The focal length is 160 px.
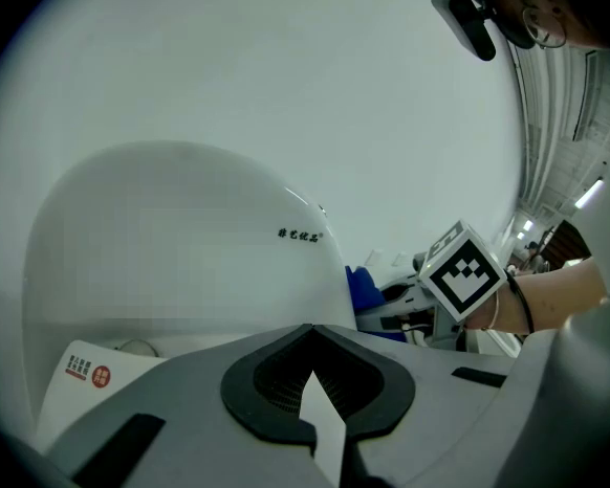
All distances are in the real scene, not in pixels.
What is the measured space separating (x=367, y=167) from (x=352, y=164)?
0.064 m

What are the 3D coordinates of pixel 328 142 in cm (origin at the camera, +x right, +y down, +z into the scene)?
(7.1, -31.2, 43.7)

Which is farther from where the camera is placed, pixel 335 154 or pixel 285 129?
pixel 335 154

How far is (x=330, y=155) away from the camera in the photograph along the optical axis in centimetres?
46.1

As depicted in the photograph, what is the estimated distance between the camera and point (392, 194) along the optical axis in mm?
613

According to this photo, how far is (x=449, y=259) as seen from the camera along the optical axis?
0.369 feet

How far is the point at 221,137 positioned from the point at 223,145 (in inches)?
0.78

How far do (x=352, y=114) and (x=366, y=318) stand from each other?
55.5 centimetres

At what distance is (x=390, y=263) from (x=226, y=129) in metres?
0.980

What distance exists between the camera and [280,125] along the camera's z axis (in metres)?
0.371

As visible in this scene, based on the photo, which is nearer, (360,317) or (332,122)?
(360,317)

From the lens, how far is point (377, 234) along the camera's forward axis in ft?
2.330

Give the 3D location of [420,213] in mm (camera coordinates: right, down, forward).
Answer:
(620, -170, 729)

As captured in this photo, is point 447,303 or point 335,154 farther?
point 335,154

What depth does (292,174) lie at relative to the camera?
0.459m

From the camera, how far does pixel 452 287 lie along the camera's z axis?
0.363 ft

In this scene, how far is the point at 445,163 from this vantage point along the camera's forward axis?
60.7 centimetres

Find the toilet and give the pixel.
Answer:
(178, 243)
